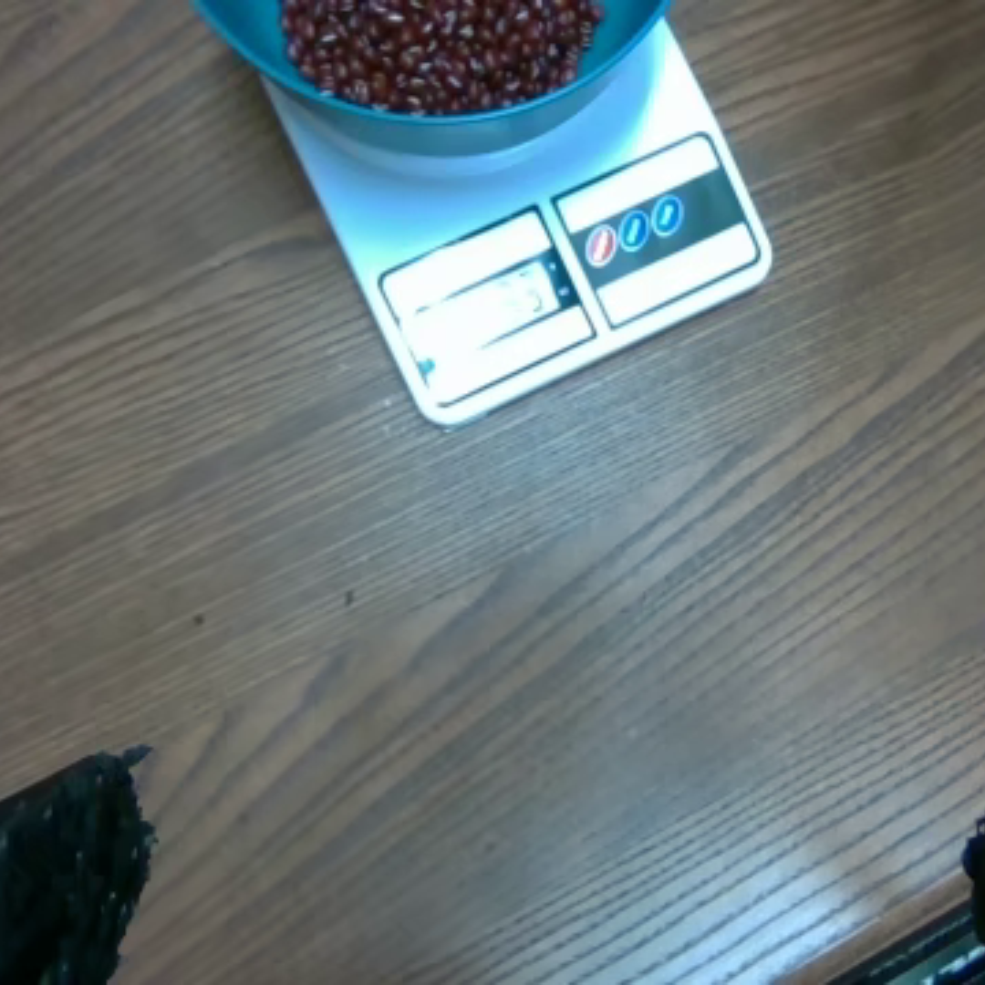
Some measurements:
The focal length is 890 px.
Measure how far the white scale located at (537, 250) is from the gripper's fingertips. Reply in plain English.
Distance from the claw tips to the white scale located at (537, 250) is estimated at 0.276 m.
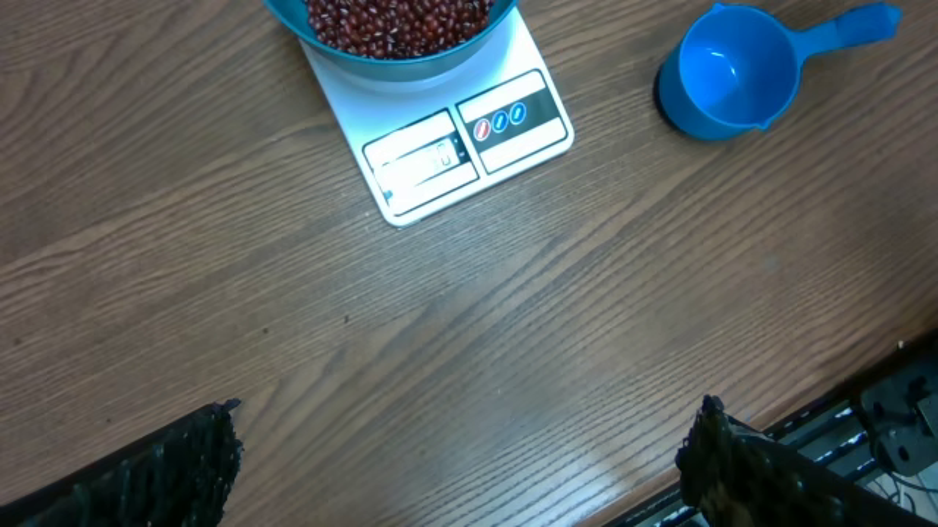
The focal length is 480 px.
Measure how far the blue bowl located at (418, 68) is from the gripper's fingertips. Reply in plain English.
Distance from the claw tips to the blue bowl located at (418, 68) is estimated at 0.232 m.
